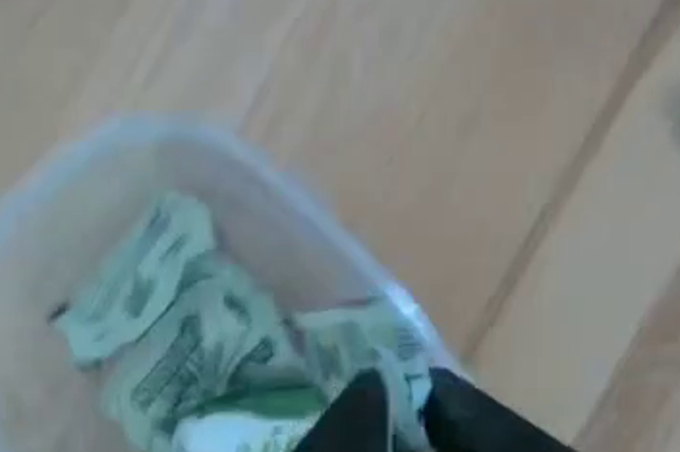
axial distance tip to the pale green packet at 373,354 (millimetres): 33
